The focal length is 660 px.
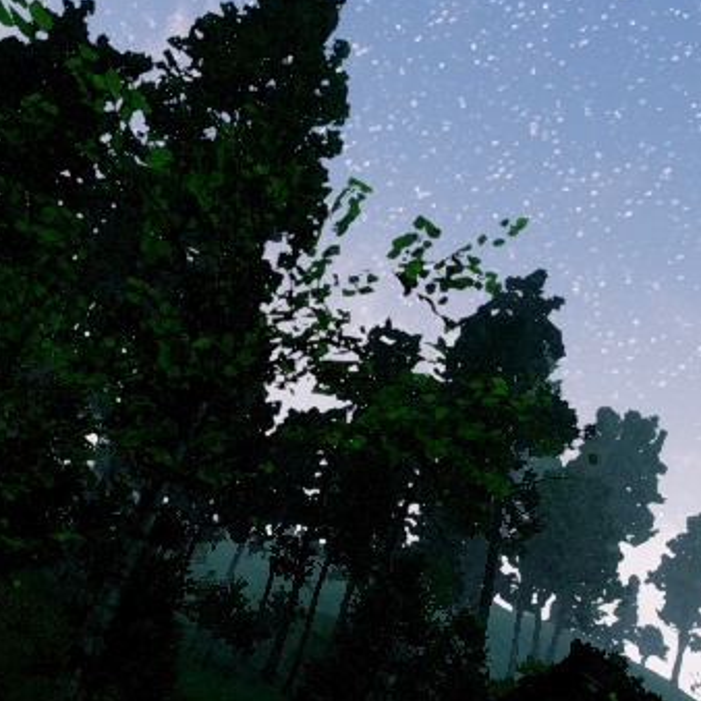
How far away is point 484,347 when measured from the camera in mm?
71582

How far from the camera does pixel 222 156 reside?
1121cm

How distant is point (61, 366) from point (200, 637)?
6326cm

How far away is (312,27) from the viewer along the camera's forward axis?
53872 millimetres

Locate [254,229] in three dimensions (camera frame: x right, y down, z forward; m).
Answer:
(-2.16, -2.65, 14.24)

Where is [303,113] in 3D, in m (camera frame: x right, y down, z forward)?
(-3.99, -19.08, 52.92)

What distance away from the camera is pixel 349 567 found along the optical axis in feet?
207

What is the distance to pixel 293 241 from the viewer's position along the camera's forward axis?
5271 centimetres

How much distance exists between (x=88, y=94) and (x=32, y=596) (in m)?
31.9

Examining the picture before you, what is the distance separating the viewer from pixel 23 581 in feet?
119

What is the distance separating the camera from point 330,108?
179 ft

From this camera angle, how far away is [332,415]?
6738 cm

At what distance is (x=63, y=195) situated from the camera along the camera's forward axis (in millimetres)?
46201

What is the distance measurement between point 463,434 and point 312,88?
163 feet

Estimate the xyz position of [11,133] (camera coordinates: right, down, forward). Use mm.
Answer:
(-6381, -4084, 11604)
